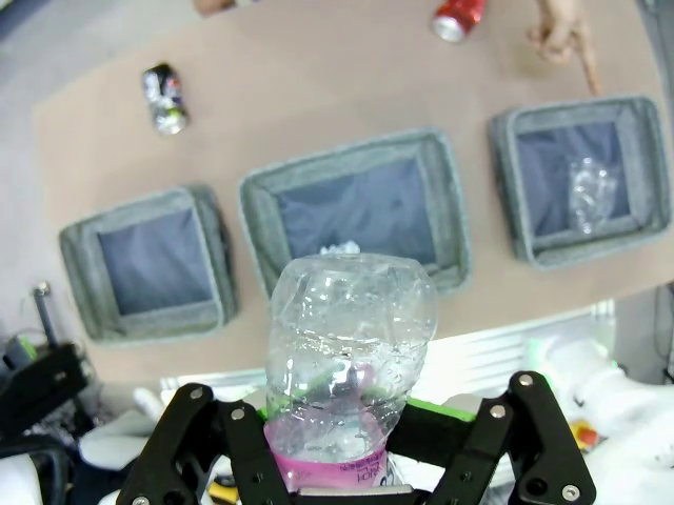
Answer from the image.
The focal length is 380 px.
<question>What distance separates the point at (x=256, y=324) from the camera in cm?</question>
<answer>62.2</answer>
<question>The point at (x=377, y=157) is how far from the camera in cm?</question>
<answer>53.7</answer>
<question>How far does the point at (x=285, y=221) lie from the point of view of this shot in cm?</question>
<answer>57.2</answer>
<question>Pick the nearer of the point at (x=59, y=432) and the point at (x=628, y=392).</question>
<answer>point at (x=628, y=392)</answer>
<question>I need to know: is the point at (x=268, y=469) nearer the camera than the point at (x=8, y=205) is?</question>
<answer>Yes.</answer>
